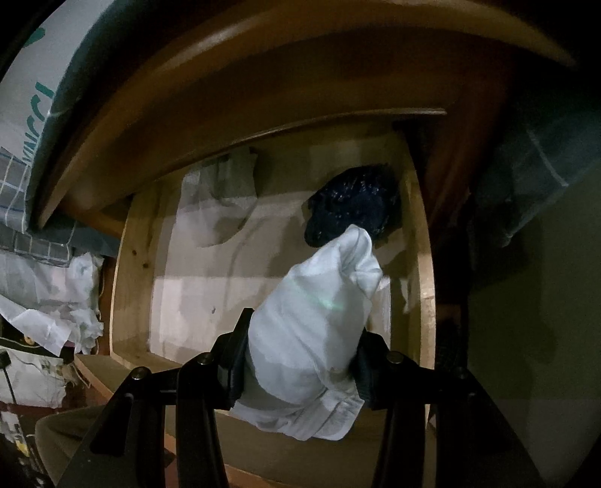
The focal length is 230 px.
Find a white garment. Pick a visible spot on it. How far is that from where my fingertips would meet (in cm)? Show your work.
Where the fingertips would meet: at (301, 319), depth ~ 12.9 cm
White garment: at (305, 331), depth ~ 8.5 cm
Ahead = object depth - fingertip depth = 8.5 - 12.9 = -4.4 cm
Right of the fingertips ~ 0.1 cm
Down from the fingertips ~ -0.8 cm
Distance = sqrt(ahead**2 + right**2 + down**2) = sqrt((-4.4)**2 + 0.1**2 + (-0.8)**2) = 4.5 cm
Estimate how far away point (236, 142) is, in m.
0.12
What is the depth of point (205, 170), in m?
0.25
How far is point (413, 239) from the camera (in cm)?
14.7
